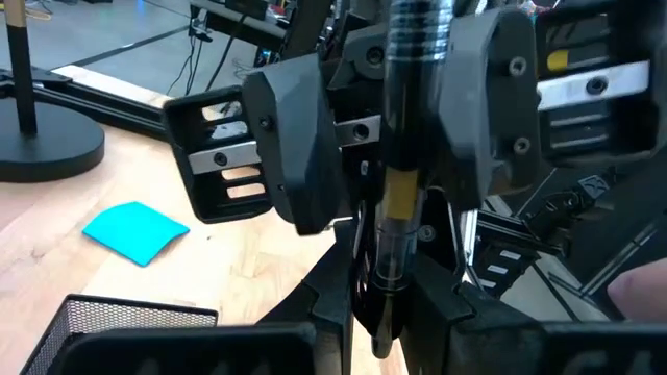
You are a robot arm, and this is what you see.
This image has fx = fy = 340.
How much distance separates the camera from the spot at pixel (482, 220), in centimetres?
about 67.4 cm
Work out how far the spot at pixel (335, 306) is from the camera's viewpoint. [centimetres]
about 6.3 cm
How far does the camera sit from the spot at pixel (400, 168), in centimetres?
about 6.9 cm
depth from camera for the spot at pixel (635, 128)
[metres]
about 0.114 m
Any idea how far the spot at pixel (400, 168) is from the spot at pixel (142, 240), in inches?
about 14.3 in
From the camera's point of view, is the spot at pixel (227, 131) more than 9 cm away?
yes
